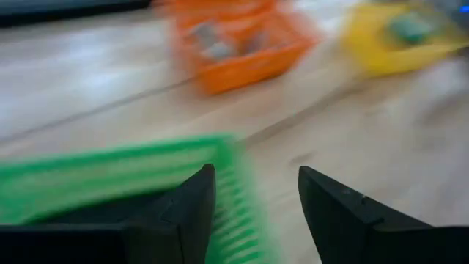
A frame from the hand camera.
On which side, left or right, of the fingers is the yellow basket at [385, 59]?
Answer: right
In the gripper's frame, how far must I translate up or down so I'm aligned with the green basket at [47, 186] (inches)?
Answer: 0.9 down
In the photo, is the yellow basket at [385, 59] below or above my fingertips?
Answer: Above
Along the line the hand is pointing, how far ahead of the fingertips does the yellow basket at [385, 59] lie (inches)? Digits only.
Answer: 9.7
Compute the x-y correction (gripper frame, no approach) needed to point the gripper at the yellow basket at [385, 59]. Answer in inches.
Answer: 7.7 right and 1.6 up
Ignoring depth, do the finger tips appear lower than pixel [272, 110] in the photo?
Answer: Yes
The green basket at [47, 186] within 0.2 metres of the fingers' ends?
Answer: Yes
